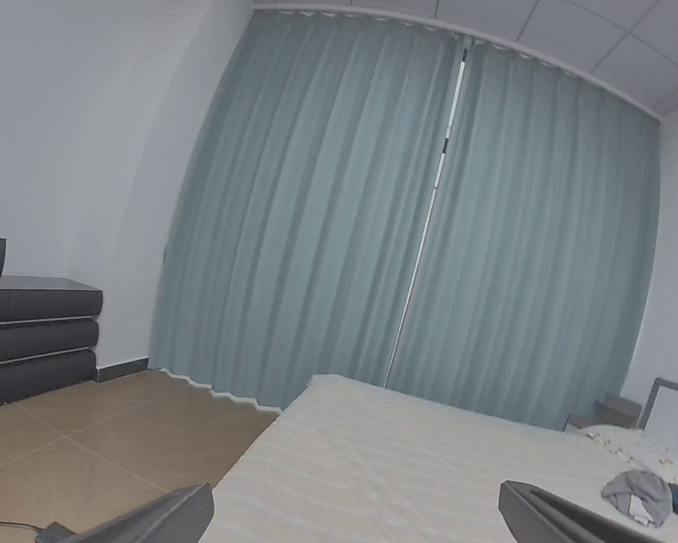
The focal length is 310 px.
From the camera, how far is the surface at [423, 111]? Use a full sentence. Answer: The z-distance from the camera to the surface at [423, 111] is 194.6 centimetres.
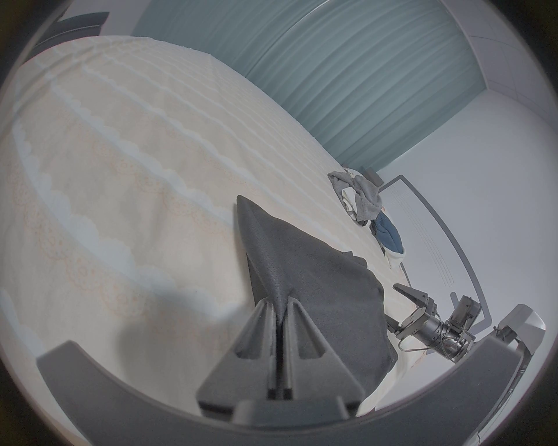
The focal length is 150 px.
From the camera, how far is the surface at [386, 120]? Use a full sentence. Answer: The z-distance from the camera to the surface at [386, 120] is 112.1 centimetres.
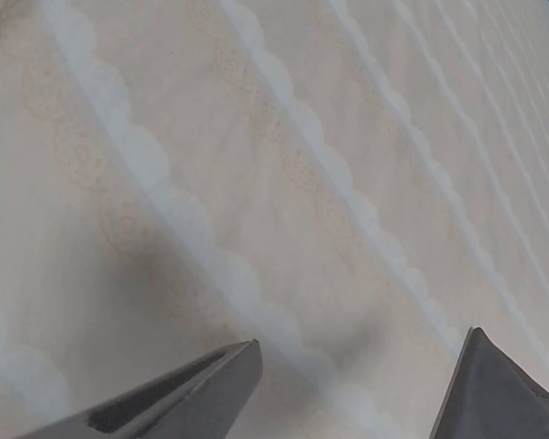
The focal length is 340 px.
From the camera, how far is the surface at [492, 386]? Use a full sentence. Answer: The z-distance from the camera to the surface at [492, 386] is 19.4 centimetres.
